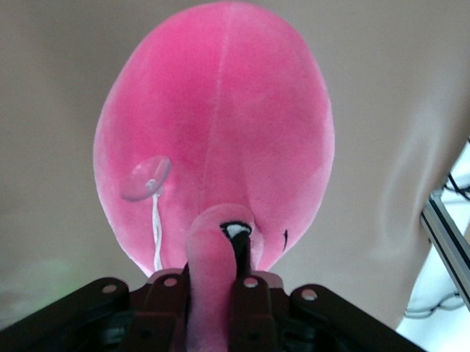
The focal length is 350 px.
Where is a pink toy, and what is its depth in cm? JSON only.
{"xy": [215, 132], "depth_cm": 15.9}
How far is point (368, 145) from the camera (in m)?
0.596
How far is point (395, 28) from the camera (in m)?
0.468
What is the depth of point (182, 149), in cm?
15.9
